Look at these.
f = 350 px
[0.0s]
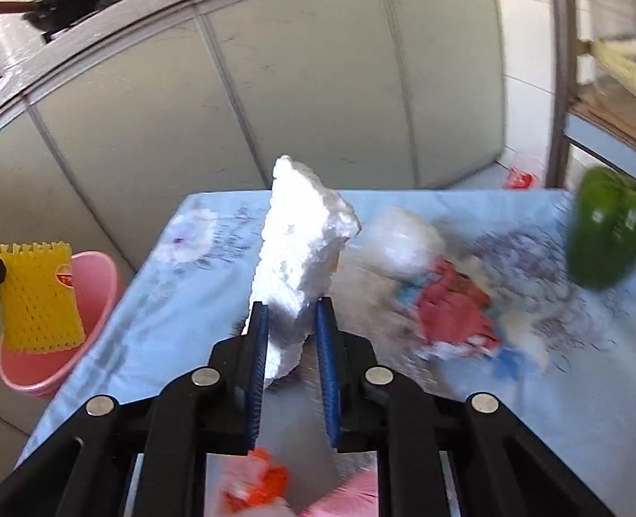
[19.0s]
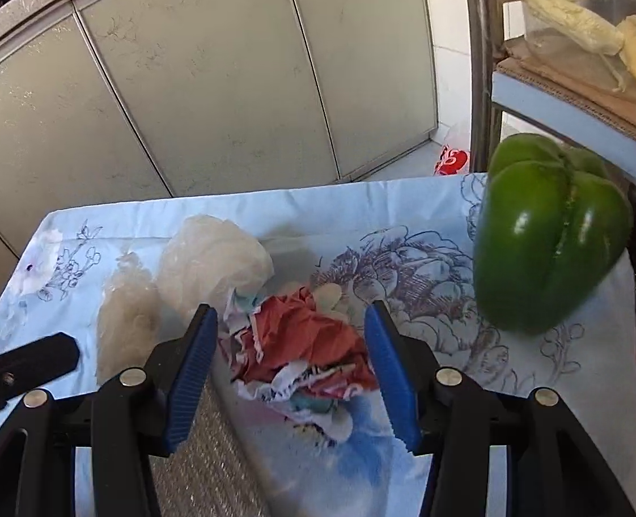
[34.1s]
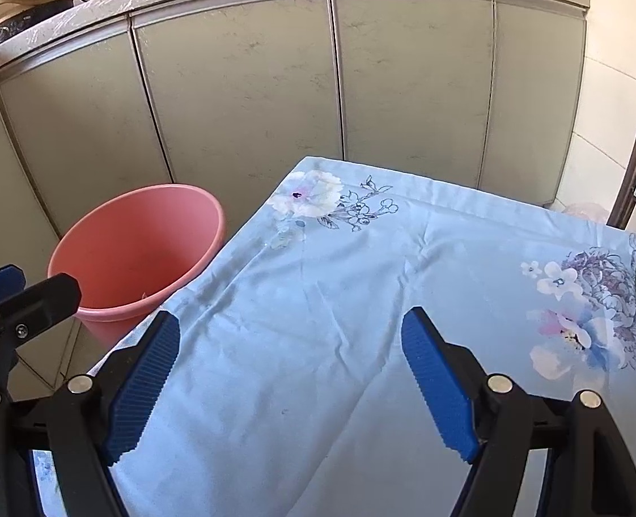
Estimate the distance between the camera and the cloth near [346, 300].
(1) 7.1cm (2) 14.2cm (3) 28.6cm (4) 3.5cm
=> (3)
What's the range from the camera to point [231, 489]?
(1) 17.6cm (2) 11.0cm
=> (1)
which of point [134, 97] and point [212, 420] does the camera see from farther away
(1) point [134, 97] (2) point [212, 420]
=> (1)
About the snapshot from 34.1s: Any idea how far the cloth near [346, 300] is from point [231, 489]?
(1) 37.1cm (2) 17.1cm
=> (2)
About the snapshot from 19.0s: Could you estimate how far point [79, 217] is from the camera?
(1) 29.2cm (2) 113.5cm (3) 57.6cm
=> (1)
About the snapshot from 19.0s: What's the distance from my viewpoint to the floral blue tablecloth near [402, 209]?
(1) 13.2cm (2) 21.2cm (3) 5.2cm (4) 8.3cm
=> (2)
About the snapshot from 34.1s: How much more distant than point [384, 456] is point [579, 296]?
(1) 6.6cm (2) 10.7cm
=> (1)
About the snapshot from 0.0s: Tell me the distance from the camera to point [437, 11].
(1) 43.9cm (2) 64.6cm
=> (2)
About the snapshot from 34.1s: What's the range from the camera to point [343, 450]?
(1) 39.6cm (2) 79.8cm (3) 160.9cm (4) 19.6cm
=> (4)
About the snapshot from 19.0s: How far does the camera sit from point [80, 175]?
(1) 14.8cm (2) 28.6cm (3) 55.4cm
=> (3)
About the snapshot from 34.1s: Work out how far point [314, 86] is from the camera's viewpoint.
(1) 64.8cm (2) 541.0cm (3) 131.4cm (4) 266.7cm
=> (1)
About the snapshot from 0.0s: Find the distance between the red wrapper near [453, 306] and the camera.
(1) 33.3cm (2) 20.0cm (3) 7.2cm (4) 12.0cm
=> (2)
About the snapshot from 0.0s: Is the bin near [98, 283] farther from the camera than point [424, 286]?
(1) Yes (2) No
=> (1)
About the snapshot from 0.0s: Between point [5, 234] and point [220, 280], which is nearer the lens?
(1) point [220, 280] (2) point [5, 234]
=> (1)
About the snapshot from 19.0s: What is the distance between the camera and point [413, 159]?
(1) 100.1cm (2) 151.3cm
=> (1)
